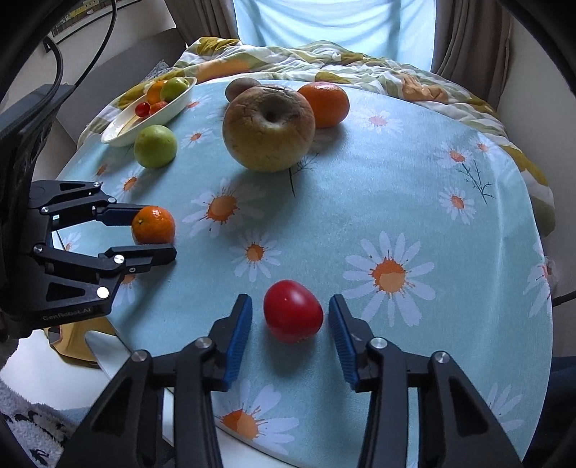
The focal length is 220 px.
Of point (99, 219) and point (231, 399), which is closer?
point (231, 399)

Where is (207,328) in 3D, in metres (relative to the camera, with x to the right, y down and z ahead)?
(-0.051, 0.052, 0.126)

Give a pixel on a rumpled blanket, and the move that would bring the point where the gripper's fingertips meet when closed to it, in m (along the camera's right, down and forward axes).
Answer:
(324, 65), offset (0.164, -0.872, 0.632)

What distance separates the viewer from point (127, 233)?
173mm

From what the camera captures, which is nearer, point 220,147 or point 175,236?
point 175,236

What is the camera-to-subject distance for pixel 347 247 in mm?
142

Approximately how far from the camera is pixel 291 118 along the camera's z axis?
0.438 feet

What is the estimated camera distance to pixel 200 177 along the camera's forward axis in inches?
7.53

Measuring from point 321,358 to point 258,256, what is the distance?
7.6cm

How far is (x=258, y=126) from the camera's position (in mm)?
130

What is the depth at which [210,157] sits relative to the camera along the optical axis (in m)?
0.203

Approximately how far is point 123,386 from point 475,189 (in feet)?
0.909

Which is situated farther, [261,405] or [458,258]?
[458,258]

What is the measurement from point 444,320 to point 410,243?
0.191 ft

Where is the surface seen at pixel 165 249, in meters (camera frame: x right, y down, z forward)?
(-0.087, 0.003, 0.140)

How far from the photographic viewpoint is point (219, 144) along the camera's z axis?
0.213 m

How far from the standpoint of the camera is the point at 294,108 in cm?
13.3

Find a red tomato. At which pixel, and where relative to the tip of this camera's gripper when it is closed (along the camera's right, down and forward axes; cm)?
[292, 310], offset (0.0, -0.6, -2.7)

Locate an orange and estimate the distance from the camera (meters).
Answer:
(325, 103), 0.173 meters

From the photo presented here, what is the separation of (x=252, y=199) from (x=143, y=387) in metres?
0.147
